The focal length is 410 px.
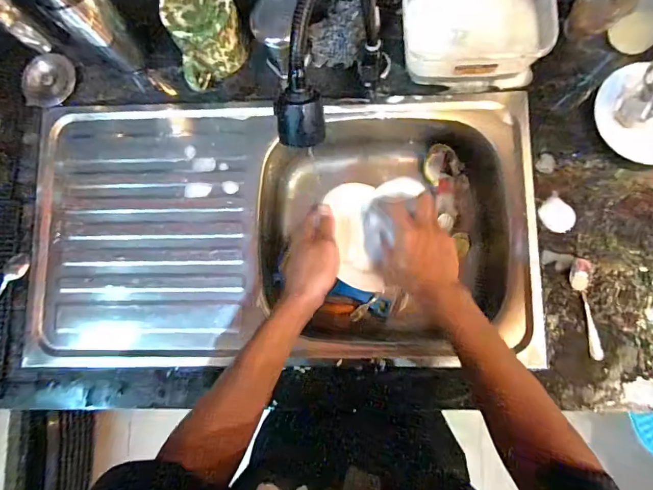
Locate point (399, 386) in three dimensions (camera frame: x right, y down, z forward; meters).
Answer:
(0.101, 0.196, 0.566)

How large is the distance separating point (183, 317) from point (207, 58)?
386 mm

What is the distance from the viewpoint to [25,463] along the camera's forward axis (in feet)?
3.675

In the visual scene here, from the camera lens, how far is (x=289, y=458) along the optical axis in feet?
1.787

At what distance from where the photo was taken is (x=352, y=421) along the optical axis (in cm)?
56.0

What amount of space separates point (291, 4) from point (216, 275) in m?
0.405

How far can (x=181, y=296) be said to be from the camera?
0.636 m

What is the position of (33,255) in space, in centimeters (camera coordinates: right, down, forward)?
(-44.2, 1.6, 61.6)

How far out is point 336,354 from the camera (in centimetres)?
58.5

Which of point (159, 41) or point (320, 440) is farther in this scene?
point (159, 41)

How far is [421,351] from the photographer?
0.573 metres

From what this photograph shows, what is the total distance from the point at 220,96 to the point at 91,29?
0.189m

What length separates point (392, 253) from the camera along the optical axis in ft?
1.739

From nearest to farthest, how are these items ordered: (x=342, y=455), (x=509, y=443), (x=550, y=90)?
(x=509, y=443), (x=342, y=455), (x=550, y=90)

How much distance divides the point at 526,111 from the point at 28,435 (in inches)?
55.91

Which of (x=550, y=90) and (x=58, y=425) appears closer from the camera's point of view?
(x=550, y=90)

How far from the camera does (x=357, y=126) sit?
70.2 cm

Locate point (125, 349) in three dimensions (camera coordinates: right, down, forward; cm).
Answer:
(-30.9, 16.0, 62.7)

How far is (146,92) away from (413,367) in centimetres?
61.1

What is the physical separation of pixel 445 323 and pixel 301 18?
357mm

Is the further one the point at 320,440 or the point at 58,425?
the point at 58,425

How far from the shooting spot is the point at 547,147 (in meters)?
0.599

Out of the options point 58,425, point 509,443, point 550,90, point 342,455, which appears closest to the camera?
point 509,443
